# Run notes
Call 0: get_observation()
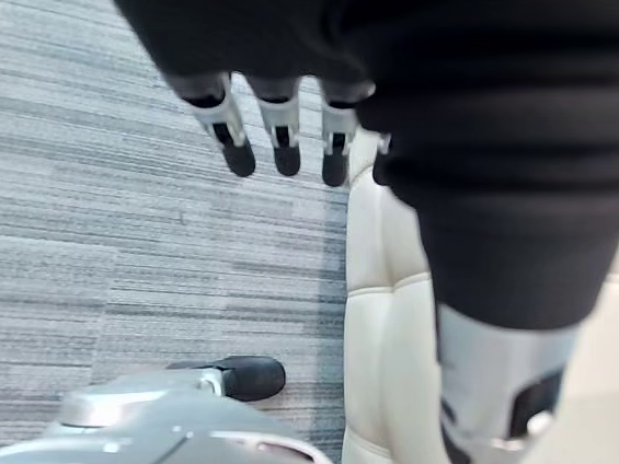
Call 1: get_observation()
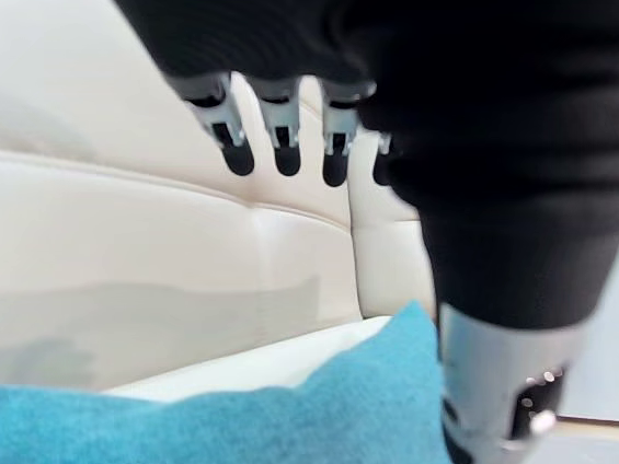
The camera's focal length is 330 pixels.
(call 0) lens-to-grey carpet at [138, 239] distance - 0.552 metres
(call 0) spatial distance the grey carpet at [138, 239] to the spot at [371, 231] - 0.376 metres
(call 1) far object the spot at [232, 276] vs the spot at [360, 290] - the spot at [360, 290]
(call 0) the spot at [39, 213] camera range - 0.532 metres
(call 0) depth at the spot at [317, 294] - 0.590 metres
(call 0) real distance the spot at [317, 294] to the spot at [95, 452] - 0.477 metres
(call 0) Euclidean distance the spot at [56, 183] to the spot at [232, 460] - 0.580 metres
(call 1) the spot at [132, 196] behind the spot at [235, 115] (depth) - 0.166 metres
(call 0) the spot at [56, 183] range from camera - 0.549 metres
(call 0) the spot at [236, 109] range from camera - 0.135 metres
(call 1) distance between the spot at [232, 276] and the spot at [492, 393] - 0.338 metres
